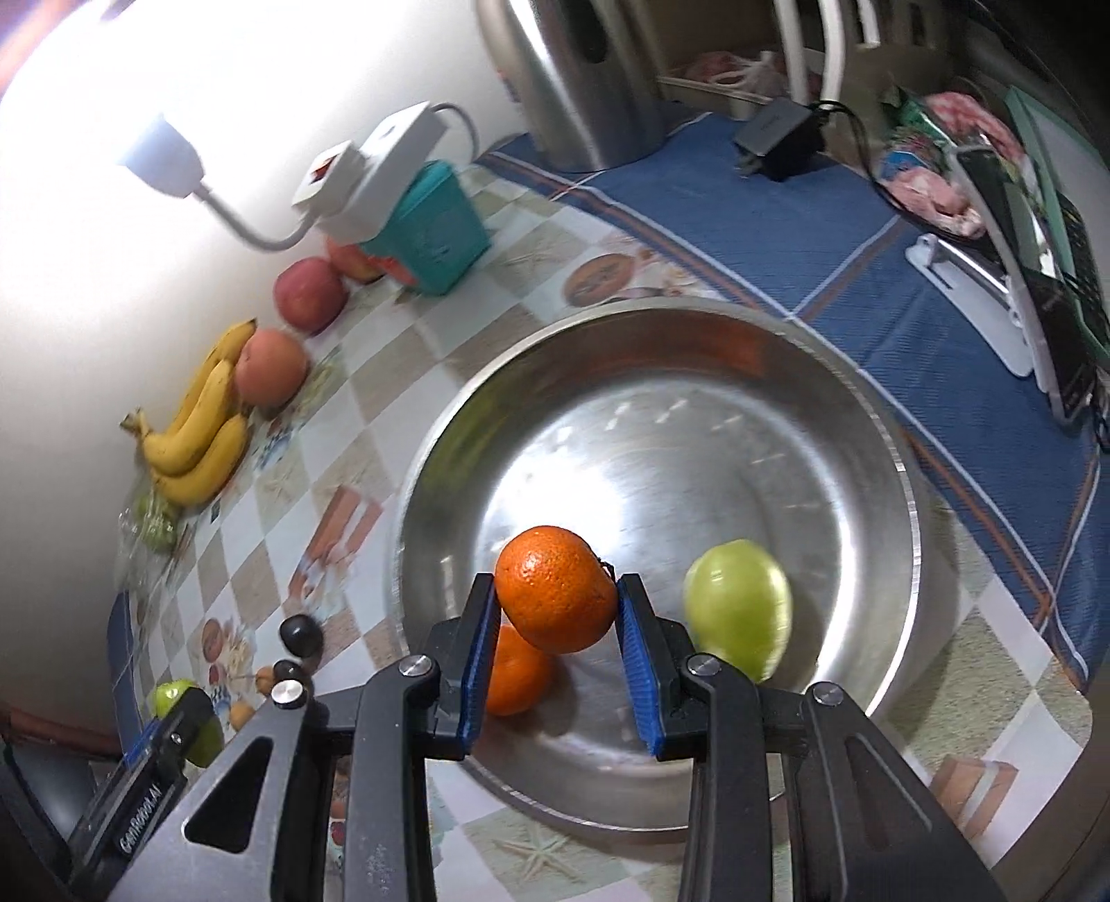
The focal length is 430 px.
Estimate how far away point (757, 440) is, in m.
0.179
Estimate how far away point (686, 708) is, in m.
0.070
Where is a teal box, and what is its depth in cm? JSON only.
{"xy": [433, 236], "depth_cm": 25.5}
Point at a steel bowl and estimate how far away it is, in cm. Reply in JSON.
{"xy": [664, 430], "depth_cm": 19.8}
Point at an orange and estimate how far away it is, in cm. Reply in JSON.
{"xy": [556, 593], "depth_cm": 10.1}
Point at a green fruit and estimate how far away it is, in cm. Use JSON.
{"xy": [737, 590], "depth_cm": 13.0}
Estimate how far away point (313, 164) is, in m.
0.183
